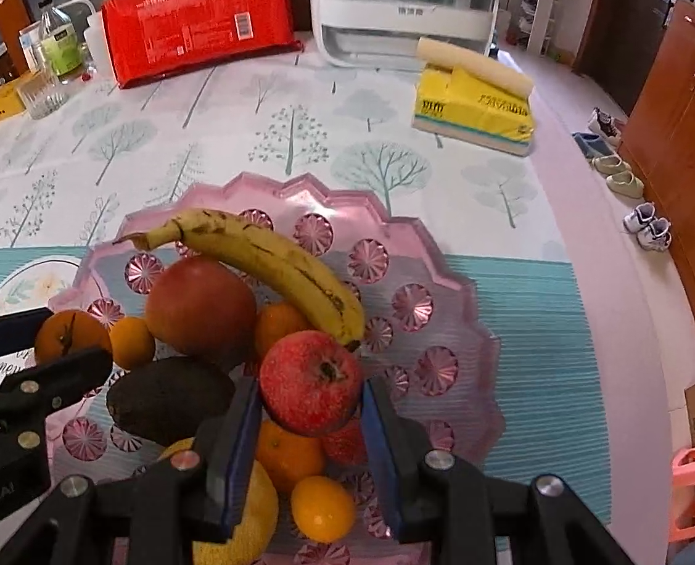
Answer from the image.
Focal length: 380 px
Question: Is it the banana at (272,261) or the yellow tissue pack at (476,113) that's farther from the camera?
A. the banana B. the yellow tissue pack
Answer: B.

Question: Of the counter at (198,137) and the red apple at (311,382), which is a longer way from the camera?
A. the red apple B. the counter
Answer: B.

Question: The surface at (298,320) or the surface at (140,52): which one is farther away from the camera?
A. the surface at (298,320) B. the surface at (140,52)
Answer: B.

